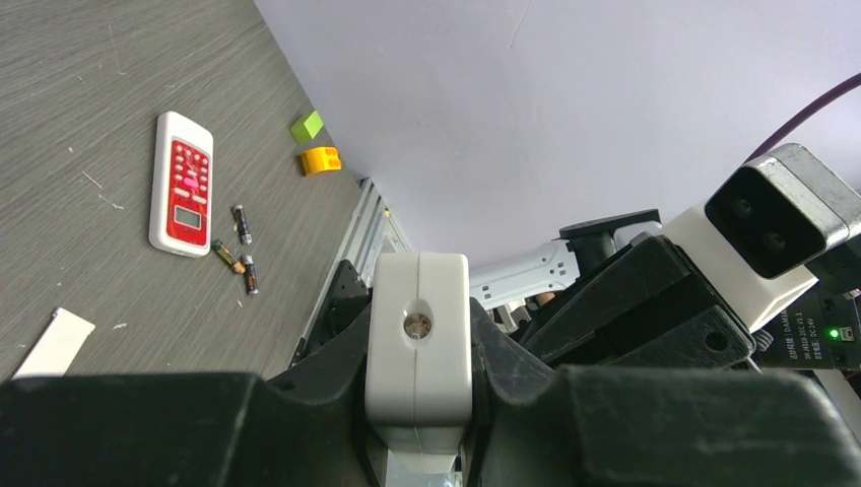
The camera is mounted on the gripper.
To pick up the remote, how wide is it across?
[A] 1.5 cm
[B] 0.8 cm
[C] 5.2 cm
[D] 2.8 cm
C
From where the camera stands, is the remote or the green block closer?
[A] the green block
[B] the remote
B
